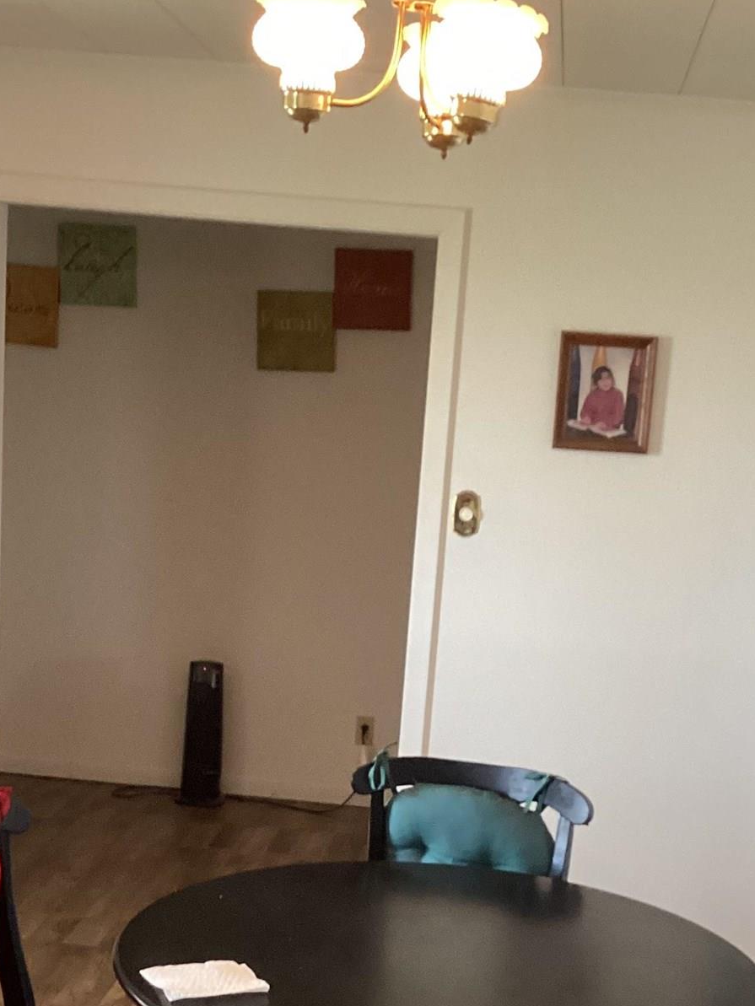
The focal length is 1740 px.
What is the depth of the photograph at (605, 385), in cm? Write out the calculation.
Edge pixels: (610, 334), (601, 451)
Real span ≈ 32.2 cm
Span in pixels = √((610 - 601)² + (451 - 334)²) = 117 px
Distance from the camera = focal length × real span / span in pixels = 1740 × 32.2 / 117 = 478.9 cm
